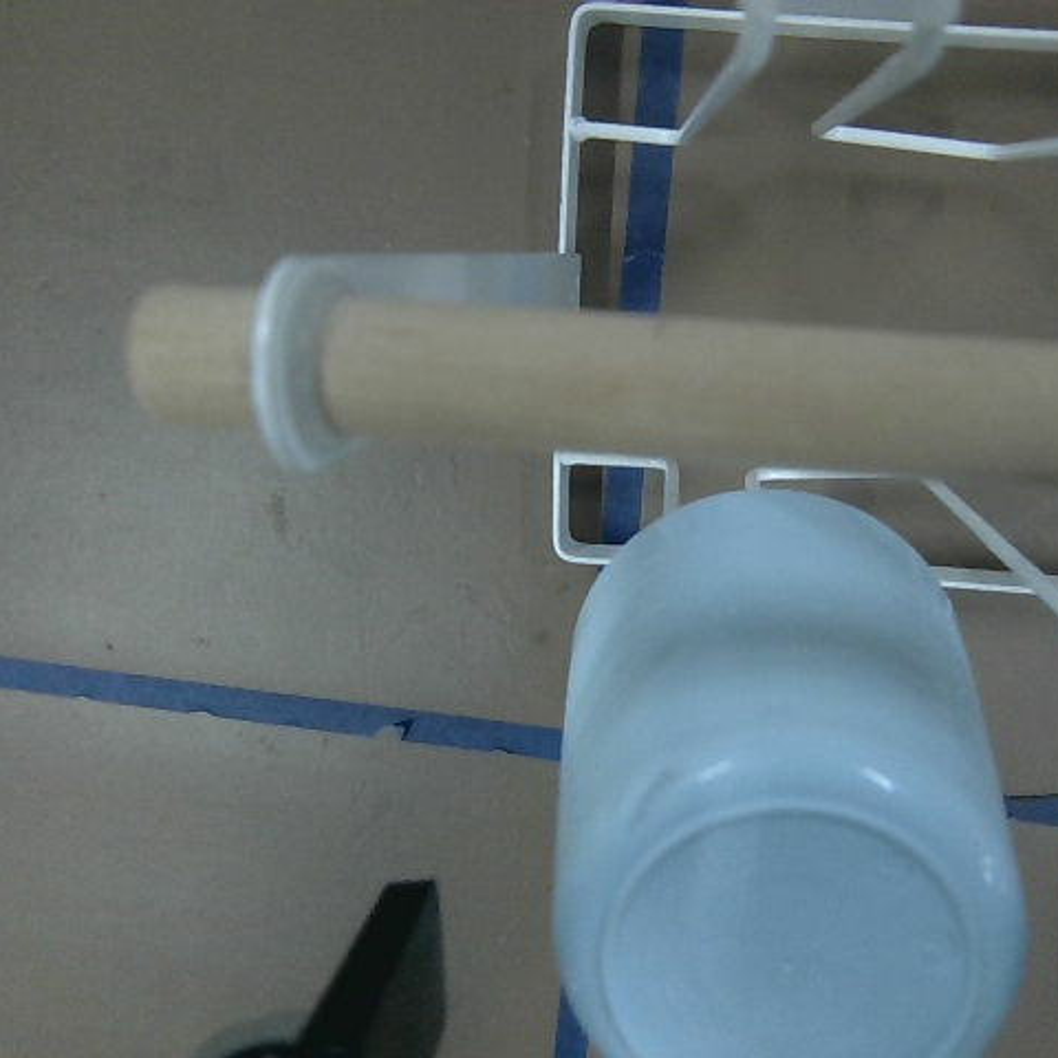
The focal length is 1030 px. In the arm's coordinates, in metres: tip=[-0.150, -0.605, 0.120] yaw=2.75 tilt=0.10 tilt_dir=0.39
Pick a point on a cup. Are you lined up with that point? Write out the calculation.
Cup: pixel (790, 882)
Going straight down, the gripper lands at: (745, 898)
Offset right in the picture ≈ 0.005 m
Offset up in the picture ≈ 0.024 m
Picture right, in the arm's axes = (cos(yaw), sin(yaw)) = (cos(2.75), sin(2.75)) = (-0.924, 0.382)
Picture up, in the arm's axes = (-sin(yaw), cos(yaw)) = (-0.382, -0.924)
Move = offset right × picture right + offset up × picture up = 0.005 × (-0.924, 0.382) + 0.024 × (-0.382, -0.924) = (-0.014, -0.020) m
New position = tip + move = (-0.150, -0.605) + (-0.014, -0.020) = (-0.164, -0.625) m
Length of the move = √((-0.014)² + (-0.020)²) = 0.024 m
Lined up (within 0.02 m)? 0.024 ≥ 0.02, so no
